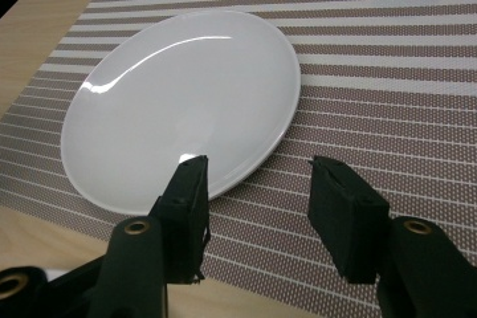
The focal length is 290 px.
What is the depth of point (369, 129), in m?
0.191
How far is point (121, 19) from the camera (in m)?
0.343
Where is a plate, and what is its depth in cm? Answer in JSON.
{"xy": [187, 96], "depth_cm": 24.7}
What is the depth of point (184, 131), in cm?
22.8
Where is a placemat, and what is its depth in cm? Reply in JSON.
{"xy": [406, 113], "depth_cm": 18.9}
